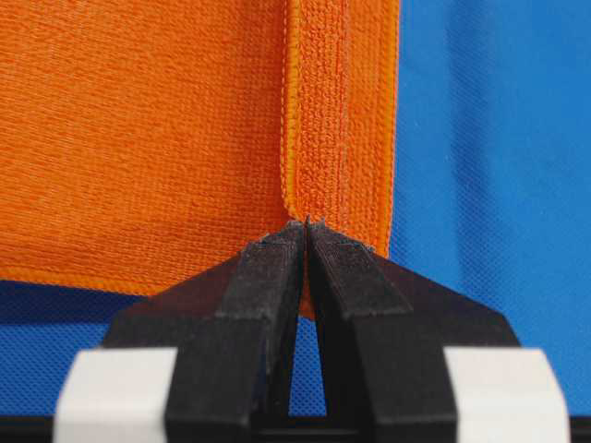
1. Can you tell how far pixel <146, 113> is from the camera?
The camera is 192 mm from pixel <146, 113>.
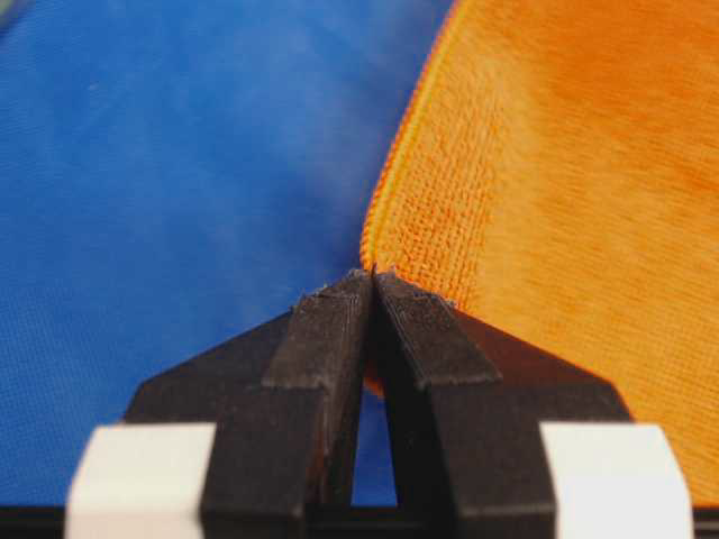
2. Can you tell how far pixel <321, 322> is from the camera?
The camera is 106 mm from pixel <321, 322>.
